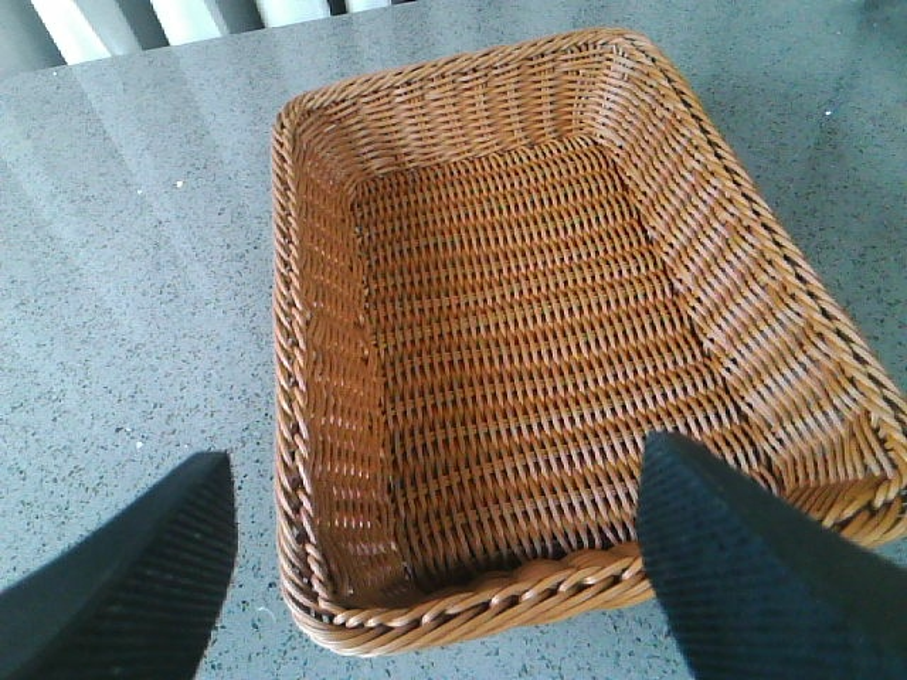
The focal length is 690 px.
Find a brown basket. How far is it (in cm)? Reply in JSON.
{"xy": [536, 269], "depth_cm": 39.3}
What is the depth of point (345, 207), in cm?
43.4
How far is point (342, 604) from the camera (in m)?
0.239
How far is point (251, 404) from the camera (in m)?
0.372
